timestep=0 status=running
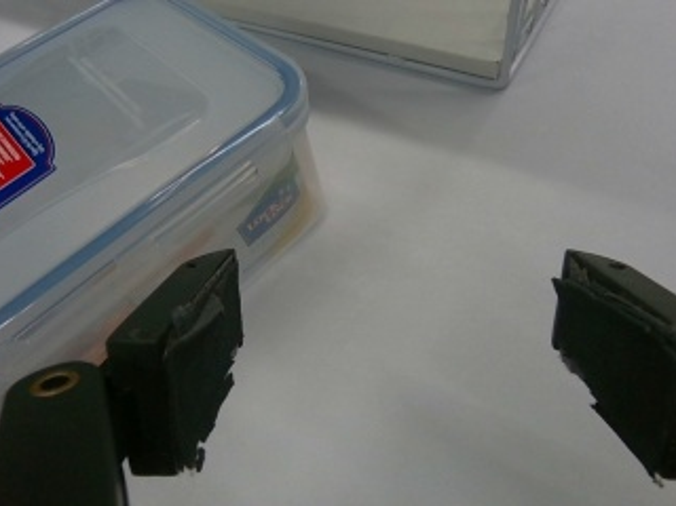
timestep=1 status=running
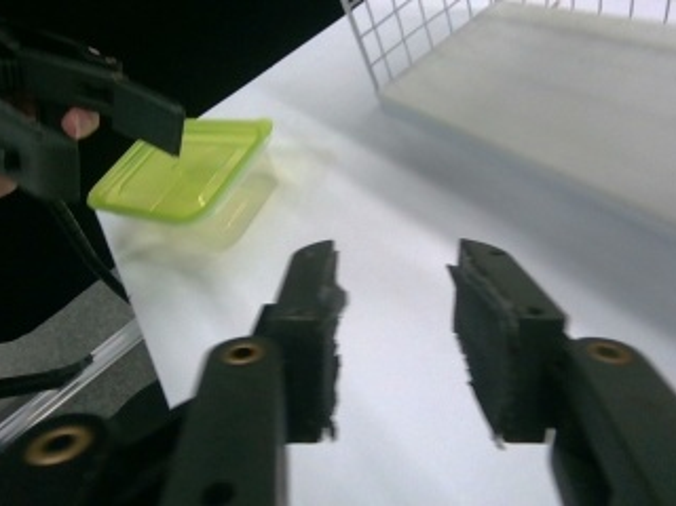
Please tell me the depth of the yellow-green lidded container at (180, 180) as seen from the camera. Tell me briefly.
About 36.7 centimeters.

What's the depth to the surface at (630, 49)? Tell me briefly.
Its depth is about 30.8 centimeters.

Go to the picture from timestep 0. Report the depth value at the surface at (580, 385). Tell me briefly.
Estimated at 14.5 centimeters.

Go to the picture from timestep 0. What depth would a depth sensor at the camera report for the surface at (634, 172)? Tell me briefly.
Looks like 18.2 centimeters.

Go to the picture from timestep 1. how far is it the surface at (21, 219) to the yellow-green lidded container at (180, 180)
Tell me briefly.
Looks like 96.0 centimeters.

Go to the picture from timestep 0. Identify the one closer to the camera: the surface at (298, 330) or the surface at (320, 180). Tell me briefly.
The surface at (298, 330), I think.

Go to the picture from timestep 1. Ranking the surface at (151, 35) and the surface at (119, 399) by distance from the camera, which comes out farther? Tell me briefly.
The farther one is the surface at (119, 399).

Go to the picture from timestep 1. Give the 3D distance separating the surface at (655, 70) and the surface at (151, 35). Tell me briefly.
The distance is about 95.2 centimeters.

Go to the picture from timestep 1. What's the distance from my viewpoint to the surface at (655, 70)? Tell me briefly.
Maybe 28.8 centimeters.

